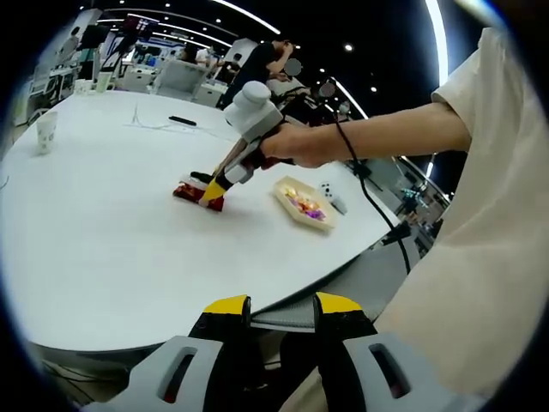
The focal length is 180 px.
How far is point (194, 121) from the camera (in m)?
0.646
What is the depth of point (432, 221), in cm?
365.4
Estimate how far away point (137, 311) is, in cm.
12.9
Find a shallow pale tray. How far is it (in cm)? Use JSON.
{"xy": [279, 190], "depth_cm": 46.3}
